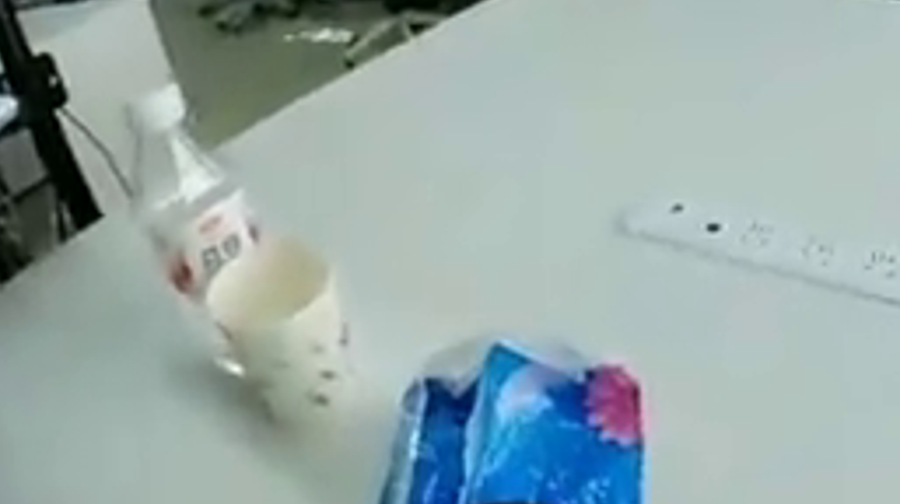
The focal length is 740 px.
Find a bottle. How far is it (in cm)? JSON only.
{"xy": [197, 215], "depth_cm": 37.0}
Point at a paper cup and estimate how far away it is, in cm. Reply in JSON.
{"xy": [306, 358], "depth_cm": 34.7}
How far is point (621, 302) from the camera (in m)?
0.407
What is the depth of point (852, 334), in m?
0.339
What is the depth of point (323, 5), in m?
4.381
